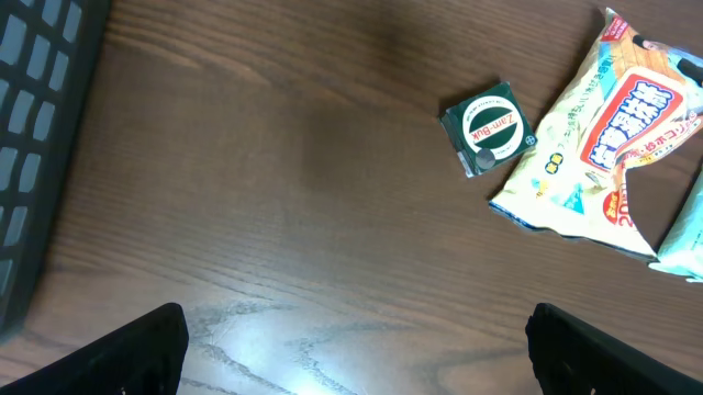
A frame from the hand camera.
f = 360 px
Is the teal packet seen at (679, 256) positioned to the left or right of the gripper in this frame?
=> right
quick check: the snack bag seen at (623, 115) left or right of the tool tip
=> right
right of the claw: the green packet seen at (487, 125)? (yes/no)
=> yes
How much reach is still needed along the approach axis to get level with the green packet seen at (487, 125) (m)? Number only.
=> 0.232
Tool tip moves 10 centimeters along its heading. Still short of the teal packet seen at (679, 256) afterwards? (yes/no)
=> yes
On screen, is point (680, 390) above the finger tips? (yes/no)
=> no
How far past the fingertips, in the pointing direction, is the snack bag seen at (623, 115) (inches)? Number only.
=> 8.5
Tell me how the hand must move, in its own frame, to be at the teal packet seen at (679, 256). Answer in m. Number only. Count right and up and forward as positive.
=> (0.308, -0.124, 0.206)
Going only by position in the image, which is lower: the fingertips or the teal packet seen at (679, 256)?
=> the fingertips
